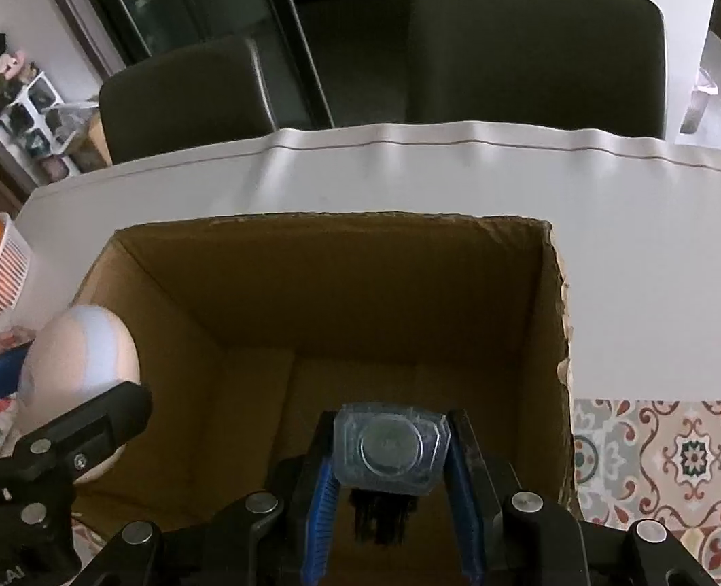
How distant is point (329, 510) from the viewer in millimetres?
84

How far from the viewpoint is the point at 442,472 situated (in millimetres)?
93

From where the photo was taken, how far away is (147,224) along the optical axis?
213mm

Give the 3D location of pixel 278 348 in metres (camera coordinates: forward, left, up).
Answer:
(0.297, 0.059, -0.039)

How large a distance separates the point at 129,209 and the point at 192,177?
0.103m

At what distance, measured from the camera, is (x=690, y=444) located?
0.206 m

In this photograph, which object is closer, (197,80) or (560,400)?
(560,400)

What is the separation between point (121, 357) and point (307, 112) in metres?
1.630

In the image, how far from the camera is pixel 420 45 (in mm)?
521

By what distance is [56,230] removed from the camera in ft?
1.776

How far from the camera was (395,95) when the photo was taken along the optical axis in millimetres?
1693

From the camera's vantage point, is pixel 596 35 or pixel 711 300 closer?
pixel 711 300

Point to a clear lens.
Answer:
[391, 450]

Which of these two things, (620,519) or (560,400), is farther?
(620,519)

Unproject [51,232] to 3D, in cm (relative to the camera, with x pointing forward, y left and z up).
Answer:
(54.5, 50.8, 10.5)

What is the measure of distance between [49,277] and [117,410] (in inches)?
20.64

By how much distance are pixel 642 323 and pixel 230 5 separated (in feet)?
5.083

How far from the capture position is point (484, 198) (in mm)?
361
